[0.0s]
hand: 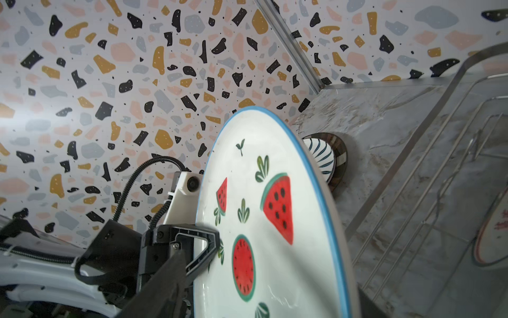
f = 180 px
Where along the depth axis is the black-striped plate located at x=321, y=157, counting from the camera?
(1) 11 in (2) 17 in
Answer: 2
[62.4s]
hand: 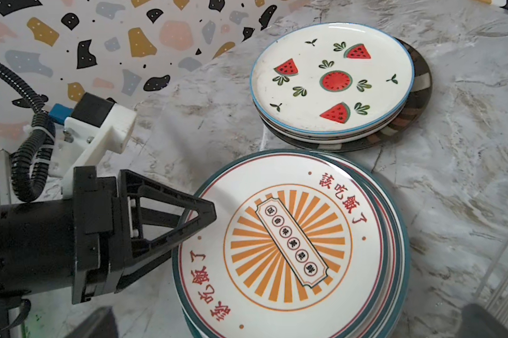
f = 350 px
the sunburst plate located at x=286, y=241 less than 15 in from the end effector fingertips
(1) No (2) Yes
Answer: 2
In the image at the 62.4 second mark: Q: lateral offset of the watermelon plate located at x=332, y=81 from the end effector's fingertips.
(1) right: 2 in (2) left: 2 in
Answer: 1
